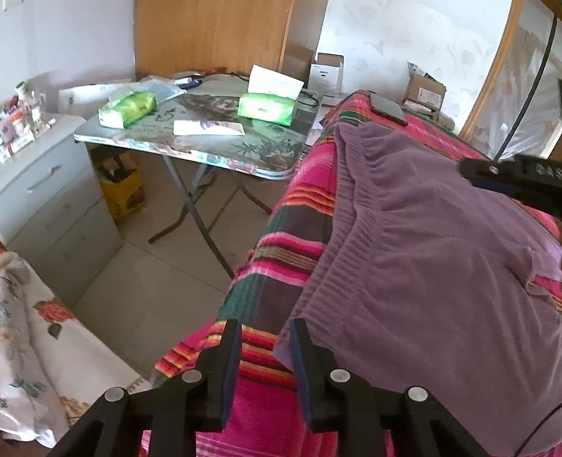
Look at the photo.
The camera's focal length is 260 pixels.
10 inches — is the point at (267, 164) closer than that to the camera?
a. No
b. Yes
a
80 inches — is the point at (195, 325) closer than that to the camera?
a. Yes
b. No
a
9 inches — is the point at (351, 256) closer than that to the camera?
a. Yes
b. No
a
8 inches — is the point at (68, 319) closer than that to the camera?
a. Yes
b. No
b
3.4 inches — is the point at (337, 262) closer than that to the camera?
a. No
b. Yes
a
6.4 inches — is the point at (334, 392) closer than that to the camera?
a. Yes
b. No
a
